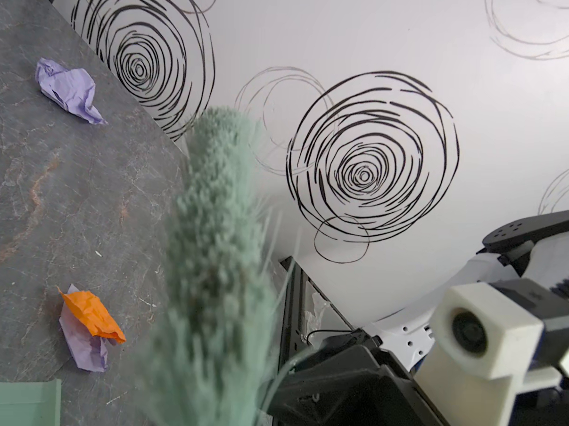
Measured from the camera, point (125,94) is 57 cm away.
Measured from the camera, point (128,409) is 27 cm away.
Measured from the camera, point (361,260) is 77 cm away.
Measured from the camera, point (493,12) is 58 cm away.
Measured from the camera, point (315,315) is 71 cm away.
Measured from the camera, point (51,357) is 24 cm away.
